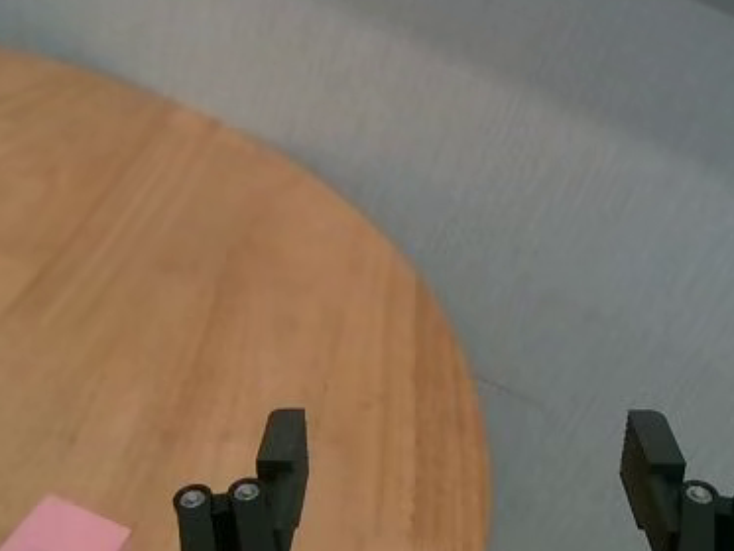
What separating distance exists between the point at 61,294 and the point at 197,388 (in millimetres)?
86

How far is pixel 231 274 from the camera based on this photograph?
0.44 m

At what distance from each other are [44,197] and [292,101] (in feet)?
0.65

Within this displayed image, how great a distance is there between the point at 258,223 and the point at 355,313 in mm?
96

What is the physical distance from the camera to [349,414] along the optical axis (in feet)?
1.23

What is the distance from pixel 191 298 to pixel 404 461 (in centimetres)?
14.0

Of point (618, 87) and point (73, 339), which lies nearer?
point (73, 339)

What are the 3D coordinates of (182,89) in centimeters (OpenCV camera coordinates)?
(-14.1, -14.3, 59.7)

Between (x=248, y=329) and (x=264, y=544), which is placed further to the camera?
(x=248, y=329)

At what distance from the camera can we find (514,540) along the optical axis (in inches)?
27.12

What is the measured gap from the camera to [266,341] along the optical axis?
401 millimetres

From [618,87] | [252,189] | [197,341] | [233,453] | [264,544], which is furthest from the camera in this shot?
[252,189]

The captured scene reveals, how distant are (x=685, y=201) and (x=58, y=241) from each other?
0.39 meters

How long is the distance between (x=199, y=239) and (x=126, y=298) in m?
0.07

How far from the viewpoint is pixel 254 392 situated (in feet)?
1.21

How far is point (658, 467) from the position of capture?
0.14 meters

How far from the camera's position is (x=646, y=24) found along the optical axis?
46.7cm

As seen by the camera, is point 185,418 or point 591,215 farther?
point 591,215

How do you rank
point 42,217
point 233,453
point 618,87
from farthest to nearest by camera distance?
point 618,87 > point 42,217 > point 233,453

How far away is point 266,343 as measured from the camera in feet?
1.31

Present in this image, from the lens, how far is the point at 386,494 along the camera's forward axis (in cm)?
34.0

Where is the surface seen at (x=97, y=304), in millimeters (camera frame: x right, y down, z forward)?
(-130, 13, 386)

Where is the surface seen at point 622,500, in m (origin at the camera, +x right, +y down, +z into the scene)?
(0.210, 0.184, 0.635)
